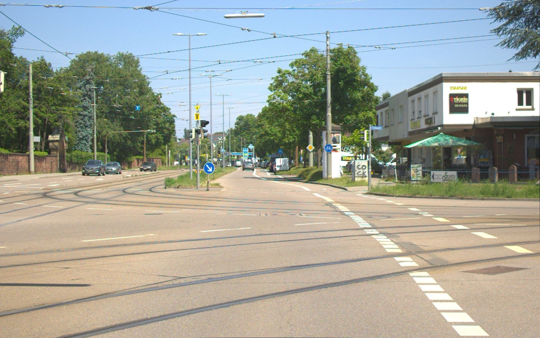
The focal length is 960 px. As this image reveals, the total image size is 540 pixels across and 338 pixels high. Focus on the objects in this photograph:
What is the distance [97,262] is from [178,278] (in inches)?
86.8

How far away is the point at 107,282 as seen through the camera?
12.0 meters

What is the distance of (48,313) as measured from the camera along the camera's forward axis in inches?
386

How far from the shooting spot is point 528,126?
57.6 metres

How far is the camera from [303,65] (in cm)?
7796

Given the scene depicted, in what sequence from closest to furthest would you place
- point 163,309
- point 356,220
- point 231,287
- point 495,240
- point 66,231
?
point 163,309 < point 231,287 < point 495,240 < point 66,231 < point 356,220

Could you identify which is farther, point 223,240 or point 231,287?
point 223,240

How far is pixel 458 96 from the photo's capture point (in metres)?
61.8

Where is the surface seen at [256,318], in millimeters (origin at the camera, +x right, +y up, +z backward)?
(-116, -1471, -9353)

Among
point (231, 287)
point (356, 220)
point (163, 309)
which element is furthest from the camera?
point (356, 220)

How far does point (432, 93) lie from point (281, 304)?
197ft

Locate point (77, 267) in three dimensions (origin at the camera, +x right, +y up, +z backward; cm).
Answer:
(-271, -143, -1368)

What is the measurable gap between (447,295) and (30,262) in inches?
259

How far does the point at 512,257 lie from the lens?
594 inches

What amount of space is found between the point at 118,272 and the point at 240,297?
2743 mm

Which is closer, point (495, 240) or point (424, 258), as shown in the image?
point (424, 258)

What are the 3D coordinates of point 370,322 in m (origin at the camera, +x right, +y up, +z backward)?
(0.98, -1.50, -9.26)

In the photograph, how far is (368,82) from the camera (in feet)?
250

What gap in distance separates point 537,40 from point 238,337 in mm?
42246

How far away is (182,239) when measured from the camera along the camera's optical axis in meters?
18.5

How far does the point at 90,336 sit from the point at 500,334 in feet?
11.9

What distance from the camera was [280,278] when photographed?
12.4m

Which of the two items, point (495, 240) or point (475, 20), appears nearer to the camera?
point (495, 240)
